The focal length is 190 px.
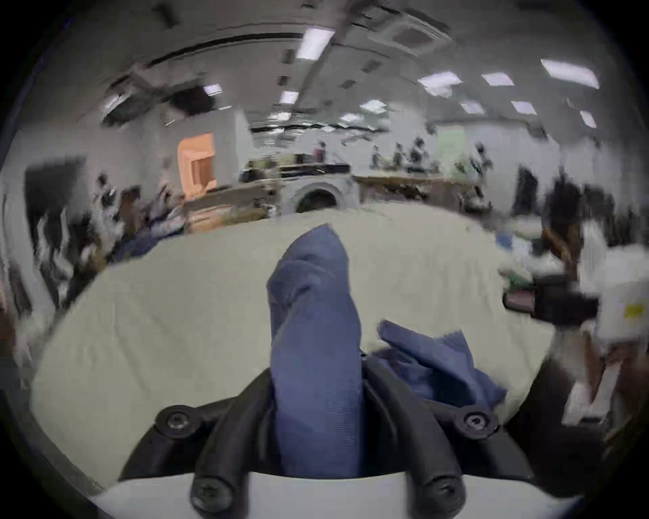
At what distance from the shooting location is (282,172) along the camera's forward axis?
1290 mm

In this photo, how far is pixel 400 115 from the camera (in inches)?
199.80

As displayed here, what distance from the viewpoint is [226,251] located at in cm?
63.0

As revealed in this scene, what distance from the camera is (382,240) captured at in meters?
0.63

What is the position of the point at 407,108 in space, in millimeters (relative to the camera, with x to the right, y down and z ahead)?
(2867, -5228, 4900)

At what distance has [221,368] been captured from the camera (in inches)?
9.31

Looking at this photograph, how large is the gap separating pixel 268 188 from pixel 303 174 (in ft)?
0.96

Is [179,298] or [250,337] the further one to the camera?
[179,298]

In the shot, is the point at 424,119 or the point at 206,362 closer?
the point at 206,362

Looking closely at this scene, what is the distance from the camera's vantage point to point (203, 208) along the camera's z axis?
1361 millimetres

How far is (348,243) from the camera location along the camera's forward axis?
2.044 ft

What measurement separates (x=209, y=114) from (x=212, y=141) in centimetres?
94.0

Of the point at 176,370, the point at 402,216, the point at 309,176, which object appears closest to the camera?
the point at 176,370

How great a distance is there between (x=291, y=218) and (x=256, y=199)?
695 millimetres

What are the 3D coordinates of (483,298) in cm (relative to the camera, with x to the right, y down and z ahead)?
(35.3, 8.5, 32.8)

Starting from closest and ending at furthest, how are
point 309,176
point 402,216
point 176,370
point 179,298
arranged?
point 176,370, point 179,298, point 402,216, point 309,176

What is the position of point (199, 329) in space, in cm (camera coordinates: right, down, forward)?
(-23.8, 13.3, 30.2)

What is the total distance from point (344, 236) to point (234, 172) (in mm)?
6061

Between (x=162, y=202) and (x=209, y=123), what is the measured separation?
3.67m

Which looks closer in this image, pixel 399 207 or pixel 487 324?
pixel 487 324

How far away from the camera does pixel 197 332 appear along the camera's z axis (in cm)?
29.6

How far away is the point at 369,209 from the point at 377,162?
20.462 ft

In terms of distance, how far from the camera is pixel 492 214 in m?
2.78
